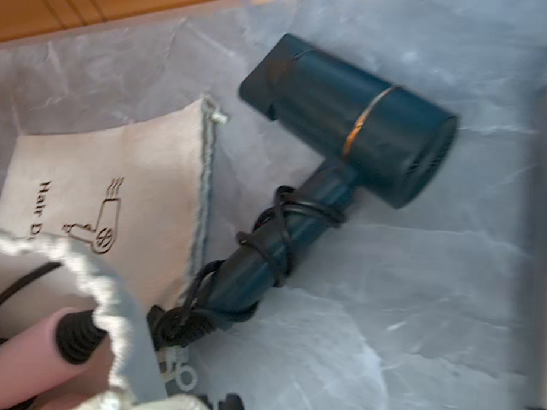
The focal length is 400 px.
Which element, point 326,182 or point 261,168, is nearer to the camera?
point 326,182

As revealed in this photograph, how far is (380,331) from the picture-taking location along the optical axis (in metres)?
0.27

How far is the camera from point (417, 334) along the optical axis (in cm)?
26.6

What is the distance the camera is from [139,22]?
0.48 meters

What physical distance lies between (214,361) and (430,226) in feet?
0.57

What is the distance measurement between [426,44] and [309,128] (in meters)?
0.14

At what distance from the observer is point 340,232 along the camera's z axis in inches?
11.98

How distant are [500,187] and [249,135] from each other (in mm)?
191

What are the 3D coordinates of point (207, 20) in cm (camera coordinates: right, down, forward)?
(-7.7, -19.7, 44.3)

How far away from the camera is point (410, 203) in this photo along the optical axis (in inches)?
11.68

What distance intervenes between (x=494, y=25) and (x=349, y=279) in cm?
23.4

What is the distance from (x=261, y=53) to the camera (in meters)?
0.40

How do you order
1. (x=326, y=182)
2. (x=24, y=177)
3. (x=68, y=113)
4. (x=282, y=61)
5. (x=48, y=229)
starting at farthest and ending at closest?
1. (x=68, y=113)
2. (x=24, y=177)
3. (x=48, y=229)
4. (x=282, y=61)
5. (x=326, y=182)

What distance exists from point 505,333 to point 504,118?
5.70 inches

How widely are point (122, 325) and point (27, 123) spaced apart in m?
0.40

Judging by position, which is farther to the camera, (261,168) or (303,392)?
(261,168)

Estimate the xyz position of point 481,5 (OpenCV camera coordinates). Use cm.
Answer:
(17.4, -16.0, 36.4)

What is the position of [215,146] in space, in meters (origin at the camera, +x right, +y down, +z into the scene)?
(-0.055, -0.051, 0.363)

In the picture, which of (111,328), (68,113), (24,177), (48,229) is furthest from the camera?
(68,113)

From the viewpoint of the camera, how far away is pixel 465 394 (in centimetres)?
24.8

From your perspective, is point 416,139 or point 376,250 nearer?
point 416,139

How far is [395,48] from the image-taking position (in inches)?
14.39

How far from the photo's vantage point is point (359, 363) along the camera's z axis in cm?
26.5
